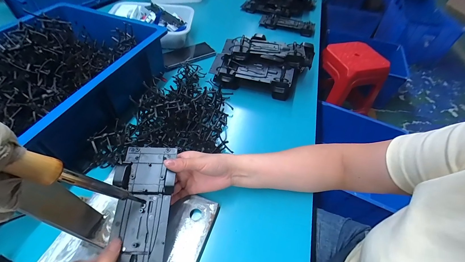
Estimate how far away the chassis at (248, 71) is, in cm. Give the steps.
Edge pixels: (210, 67), (292, 86)
Real size: about 20.5 cm
Apparent size = sqrt((292 - 210)^2 + (86 - 67)^2) = 84 px
Focal length: about 210 px
Depth = focal length * real size / apparent size = 210 * 20.5 / 84 = 51.2 cm
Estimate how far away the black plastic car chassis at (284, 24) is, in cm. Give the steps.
Edge pixels: (260, 19), (314, 30)
Real size: about 20.0 cm
Apparent size = sqrt((314 - 260)^2 + (30 - 19)^2) = 55 px
Depth = focal length * real size / apparent size = 210 * 20.0 / 55 = 76.4 cm
